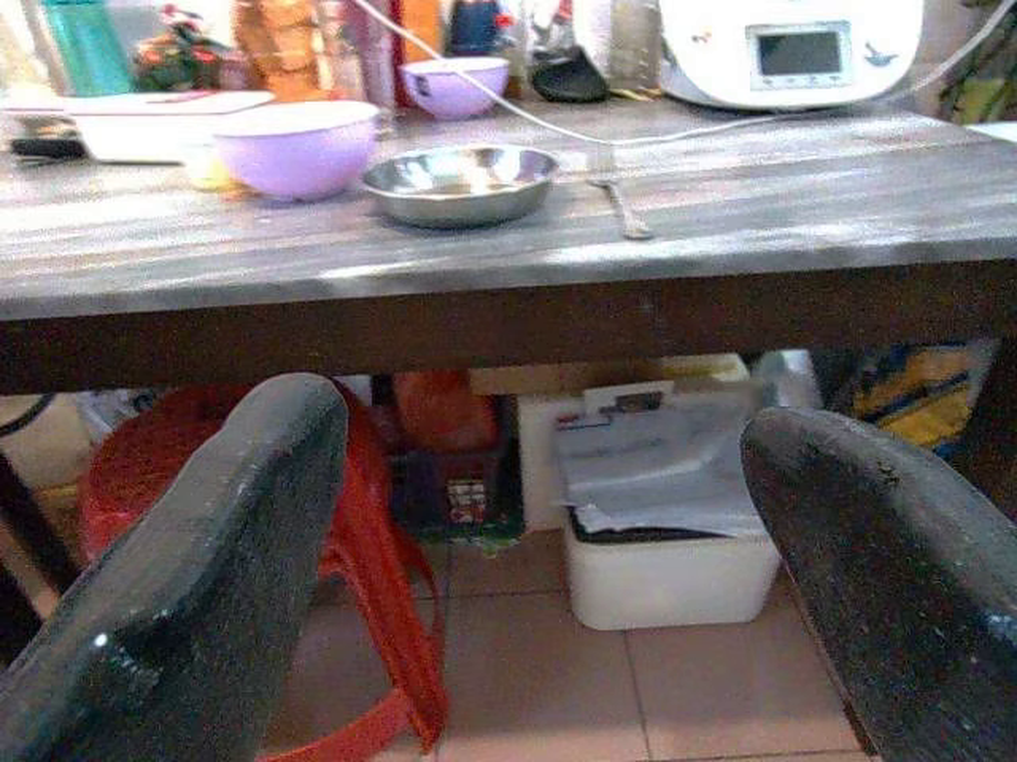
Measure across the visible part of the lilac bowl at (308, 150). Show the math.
Actual span ≈ 11.9 cm
Endpoints: (219, 155), (371, 147)
Span in pixels = √((371 − 219)² + (155 − 147)²) = 152 px
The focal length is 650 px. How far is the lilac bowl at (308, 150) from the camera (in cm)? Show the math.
Depth = focal length × actual span ÷ span in pixels = 650 × 11.9 ÷ 152 = 50.9 cm
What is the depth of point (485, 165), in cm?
53.5
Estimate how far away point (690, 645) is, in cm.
96.4
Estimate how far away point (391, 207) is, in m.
0.453
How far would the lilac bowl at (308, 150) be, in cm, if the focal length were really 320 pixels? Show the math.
Depth = focal length × actual span ÷ span in pixels = 320 × 11.9 ÷ 152 = 25.1 cm
